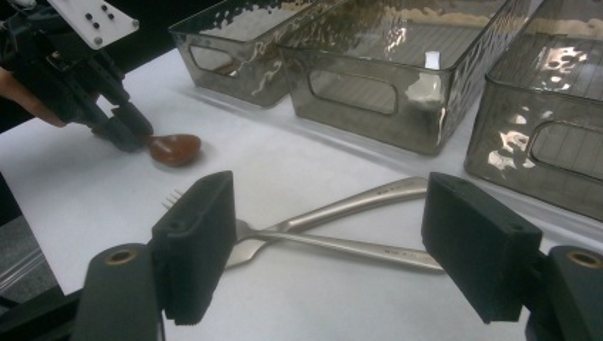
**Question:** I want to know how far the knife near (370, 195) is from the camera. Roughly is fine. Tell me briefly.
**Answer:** Close to 0.23 m.

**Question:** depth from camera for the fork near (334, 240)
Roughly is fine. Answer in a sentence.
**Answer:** It's roughly 0.21 m from the lens.

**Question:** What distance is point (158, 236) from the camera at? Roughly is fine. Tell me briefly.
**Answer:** Approximately 0.07 m.

